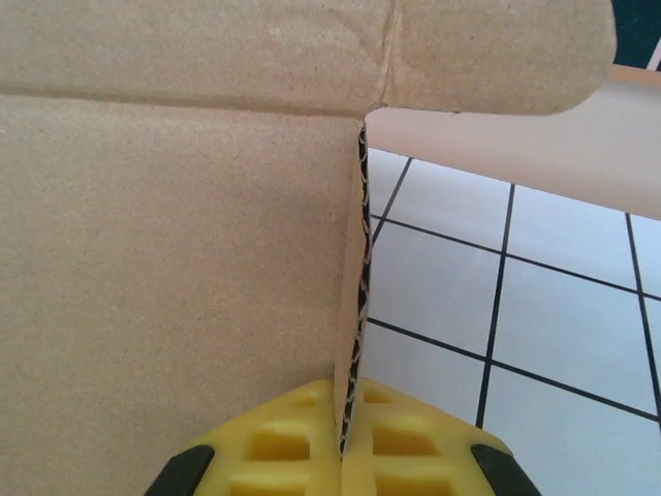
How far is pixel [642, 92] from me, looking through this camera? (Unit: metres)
Looks like 0.313 metres.
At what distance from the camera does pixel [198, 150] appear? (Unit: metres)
Pixel [198, 150] sits about 0.104 metres away.
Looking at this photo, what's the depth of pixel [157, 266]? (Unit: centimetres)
Maybe 11.3 centimetres.
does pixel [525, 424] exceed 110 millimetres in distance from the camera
Yes
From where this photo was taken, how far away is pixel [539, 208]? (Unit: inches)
Somewhere near 14.2 inches.
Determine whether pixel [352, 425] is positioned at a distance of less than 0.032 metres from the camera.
No
